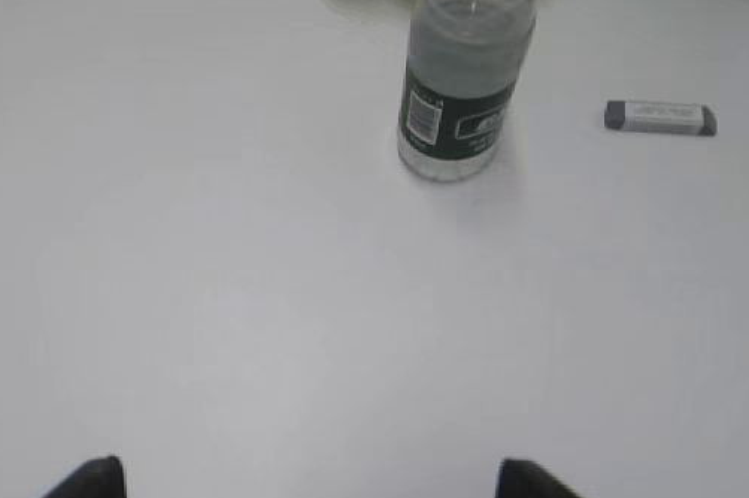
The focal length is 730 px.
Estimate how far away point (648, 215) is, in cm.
41.7
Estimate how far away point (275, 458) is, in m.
0.375
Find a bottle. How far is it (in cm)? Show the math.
Location: (470, 36)
Opposite edges: (406, 72), (513, 85)
Size in pixels = √((513 − 406)² + (85 − 72)²) = 108 px
Actual size ≈ 5.3 cm
Depth = focal length × actual size ÷ size in pixels = 730 × 5.3 ÷ 108 = 35.8 cm
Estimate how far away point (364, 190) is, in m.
0.437
